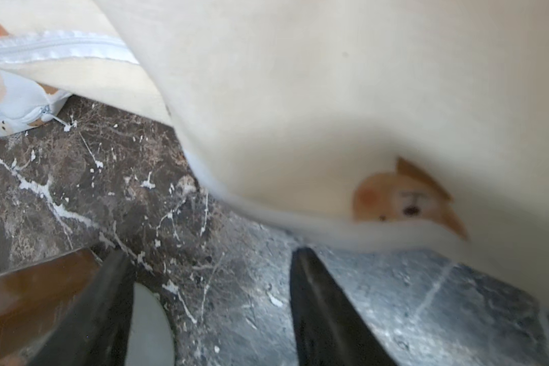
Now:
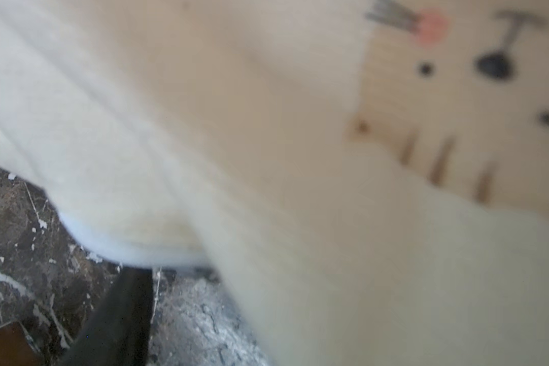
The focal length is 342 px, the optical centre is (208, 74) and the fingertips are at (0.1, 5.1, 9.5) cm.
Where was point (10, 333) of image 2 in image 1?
[81, 256]
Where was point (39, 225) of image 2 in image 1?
[96, 165]
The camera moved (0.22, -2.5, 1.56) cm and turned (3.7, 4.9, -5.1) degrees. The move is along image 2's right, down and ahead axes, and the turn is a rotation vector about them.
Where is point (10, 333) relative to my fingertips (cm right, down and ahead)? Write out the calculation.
Same point in image 1: (81, 256)
Lens distortion: small
Without the rotation = (81, 256) rotated by (-3.7, -4.9, 5.1) degrees = (23, 279)
Shift in y = 279 − 333 = -54 px
Pixels from centre = 279 − 74 = 205 px
Depth = (focal length × move down − pixels from centre × move ahead) ÷ shift = (342 × (-2.5) − 205 × 1.56) ÷ (-54) = (-855 − 319.8) ÷ (-54) = -1174.8 ÷ (-54) = 21.8 cm
Right of the camera ≈ -12.6 cm
Down from the camera ≈ 15.5 cm
Offset = (right, down, depth) − fingertips = (-12.6, 15.5, 21.8) − (0.1, 5.1, 9.5) = (-12.7, 10.4, 12.3) cm
If I closed now, would that point be between the fingertips? no
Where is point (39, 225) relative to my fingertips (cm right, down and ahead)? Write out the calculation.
Same point in image 1: (96, 165)
Lens distortion: small, but non-square pixels can throw off triangulation
Estimated depth ≈ 24.7 cm
Right of the camera ≈ -12.2 cm
Down from the camera ≈ 10.2 cm
Offset = (right, down, depth) − fingertips = (-12.2, 10.2, 24.7) − (0.1, 5.1, 9.5) = (-12.3, 5.1, 15.2) cm
If I closed now, would that point be between the fingertips? no
